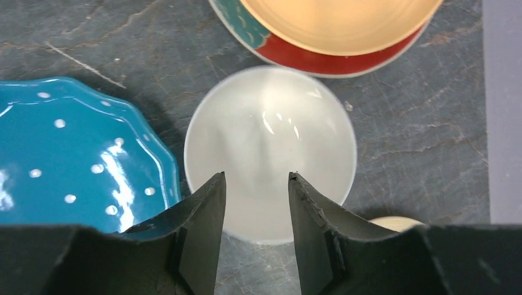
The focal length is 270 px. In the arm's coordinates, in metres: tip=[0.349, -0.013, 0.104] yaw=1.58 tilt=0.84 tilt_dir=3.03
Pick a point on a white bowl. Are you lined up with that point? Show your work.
White bowl: pixel (271, 128)
Spot straight below the gripper: (248, 166)
Offset right in the picture: about 0.017 m
Offset up in the picture: about 0.028 m
Picture right, in the arm's axes = (cos(yaw), sin(yaw)) = (cos(1.58), sin(1.58)) = (-0.009, 1.000)
Picture up, in the arm's axes = (-sin(yaw), cos(yaw)) = (-1.000, -0.009)
Move = offset right * picture right + offset up * picture up = 0.017 * (-0.009, 1.000) + 0.028 * (-1.000, -0.009) = (-0.028, 0.017) m
New position = tip + move = (0.349, -0.013) + (-0.028, 0.017) = (0.321, 0.004) m
Length of the move = sqrt((-0.028)^2 + 0.017^2) = 0.033 m
Lined up (within 0.02 m)? 0.033 >= 0.02, so no
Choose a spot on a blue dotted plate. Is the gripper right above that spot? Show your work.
Blue dotted plate: pixel (89, 166)
Spot straight below the gripper: (248, 166)
Offset right in the picture: about -0.128 m
Offset up in the picture: about -0.003 m
Picture right, in the arm's axes = (cos(yaw), sin(yaw)) = (cos(1.58), sin(1.58)) = (-0.009, 1.000)
Picture up, in the arm's axes = (-sin(yaw), cos(yaw)) = (-1.000, -0.009)
Move = offset right * picture right + offset up * picture up = -0.128 * (-0.009, 1.000) + (-0.003) * (-1.000, -0.009) = (0.004, -0.128) m
New position = tip + move = (0.349, -0.013) + (0.004, -0.128) = (0.353, -0.141) m
Length of the move = sqrt(0.004^2 + (-0.128)^2) = 0.128 m
Lined up (within 0.02 m)? 0.128 >= 0.02, so no
